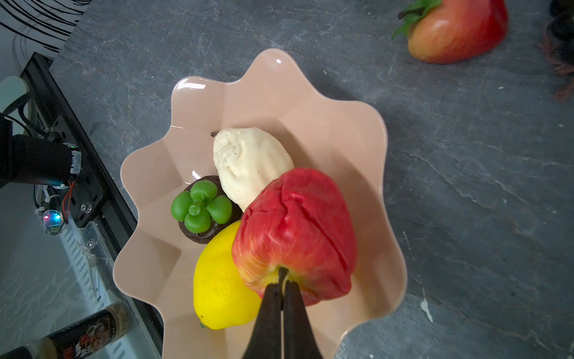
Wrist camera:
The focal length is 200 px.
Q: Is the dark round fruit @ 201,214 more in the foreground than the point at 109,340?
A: Yes.
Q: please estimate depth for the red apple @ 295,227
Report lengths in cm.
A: 9.2 centimetres.
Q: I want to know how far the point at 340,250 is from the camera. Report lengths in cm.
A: 9.4 centimetres.
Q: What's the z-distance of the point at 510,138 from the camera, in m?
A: 0.161 metres.
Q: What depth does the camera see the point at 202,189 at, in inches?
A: 6.7 inches.
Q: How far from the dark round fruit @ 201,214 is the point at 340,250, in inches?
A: 4.7 inches.
